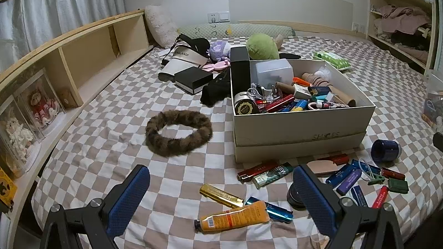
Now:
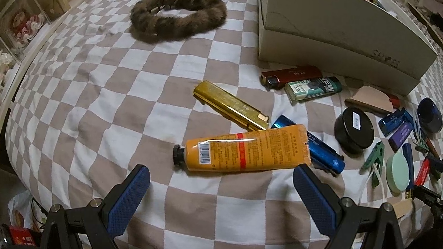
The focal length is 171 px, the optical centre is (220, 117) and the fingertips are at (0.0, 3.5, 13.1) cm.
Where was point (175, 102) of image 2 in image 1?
[189, 197]
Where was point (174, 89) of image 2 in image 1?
[187, 189]
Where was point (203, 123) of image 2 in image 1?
[207, 207]
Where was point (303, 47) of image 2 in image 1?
[262, 151]
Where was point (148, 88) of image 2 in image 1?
[171, 189]
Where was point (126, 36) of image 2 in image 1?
[145, 148]
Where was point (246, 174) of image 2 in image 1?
[233, 229]
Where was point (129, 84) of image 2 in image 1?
[158, 186]
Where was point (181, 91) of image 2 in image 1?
[192, 190]
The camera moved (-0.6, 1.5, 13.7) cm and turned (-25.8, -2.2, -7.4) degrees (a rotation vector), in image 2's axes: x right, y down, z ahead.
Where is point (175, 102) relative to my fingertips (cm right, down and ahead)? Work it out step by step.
In image 1: (189, 197)
Lens distortion: too large to triangulate
Depth by eye ≈ 16.4 cm
Right of the camera = (x - centre x) · depth / focal length = (175 - 220) · 16.4 / 171 = -4.3 cm
Down from the camera = (y - centre y) · depth / focal length = (102 - 117) · 16.4 / 171 = -1.4 cm
Offset = (right, down, depth) - fingertips = (-4.3, -1.4, 16.4) - (0.0, 3.5, 13.1) = (-4.3, -4.9, 3.3) cm
Is that point where the fingertips would close? no
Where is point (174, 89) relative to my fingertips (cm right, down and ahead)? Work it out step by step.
In image 1: (187, 189)
Lens distortion: too large to triangulate
Depth by eye ≈ 17.2 cm
Right of the camera ≈ -4.8 cm
Down from the camera ≈ -2.9 cm
Offset = (right, down, depth) - fingertips = (-4.8, -2.9, 17.2) - (0.0, 3.5, 13.1) = (-4.8, -6.4, 4.1) cm
Is that point where the fingertips would close? no
